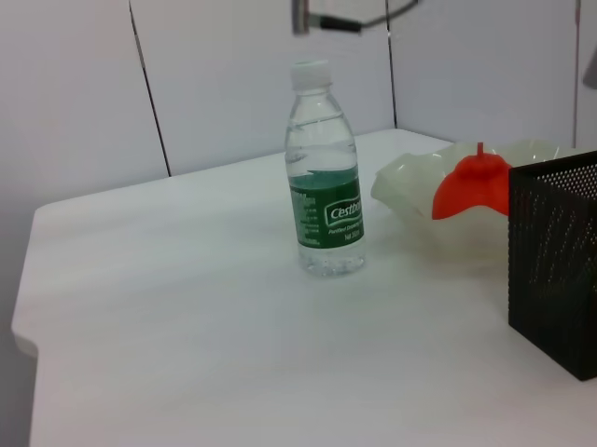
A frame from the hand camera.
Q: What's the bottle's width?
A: Approximately 2 inches.
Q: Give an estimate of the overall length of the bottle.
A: Around 7 inches long.
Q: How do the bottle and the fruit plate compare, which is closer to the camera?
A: The bottle is closer to the camera.
